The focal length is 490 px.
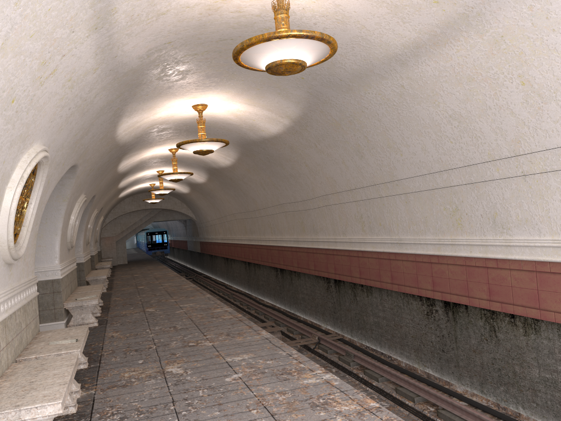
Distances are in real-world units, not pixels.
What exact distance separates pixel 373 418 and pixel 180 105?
6738 millimetres

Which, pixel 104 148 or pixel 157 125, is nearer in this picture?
pixel 104 148

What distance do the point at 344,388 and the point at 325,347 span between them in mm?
5301

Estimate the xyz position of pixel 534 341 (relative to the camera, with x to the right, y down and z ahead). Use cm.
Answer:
(303, 156, 580)

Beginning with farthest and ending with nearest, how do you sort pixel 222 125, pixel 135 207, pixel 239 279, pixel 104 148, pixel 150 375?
pixel 135 207
pixel 239 279
pixel 222 125
pixel 104 148
pixel 150 375

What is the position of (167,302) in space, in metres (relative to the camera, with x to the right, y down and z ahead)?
(-2.65, 2.18, 11.45)

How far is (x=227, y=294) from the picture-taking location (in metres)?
19.2

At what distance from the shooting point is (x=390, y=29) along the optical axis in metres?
5.39

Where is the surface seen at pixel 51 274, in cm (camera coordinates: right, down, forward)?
(-420, 118, 892)

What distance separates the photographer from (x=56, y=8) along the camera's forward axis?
126 inches

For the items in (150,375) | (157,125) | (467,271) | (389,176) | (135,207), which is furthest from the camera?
(135,207)

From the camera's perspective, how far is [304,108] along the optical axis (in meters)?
8.41

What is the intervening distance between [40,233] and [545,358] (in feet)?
27.0

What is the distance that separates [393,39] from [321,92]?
84.1 inches

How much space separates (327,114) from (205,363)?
4458 mm

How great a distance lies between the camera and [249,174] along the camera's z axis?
14.2 metres

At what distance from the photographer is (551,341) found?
556 cm

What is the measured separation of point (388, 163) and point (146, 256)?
30782 mm

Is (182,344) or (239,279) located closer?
(182,344)

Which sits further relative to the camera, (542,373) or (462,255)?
(462,255)

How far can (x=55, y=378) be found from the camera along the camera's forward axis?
4093 mm

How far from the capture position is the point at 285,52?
4368 mm

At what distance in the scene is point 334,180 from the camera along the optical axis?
389 inches
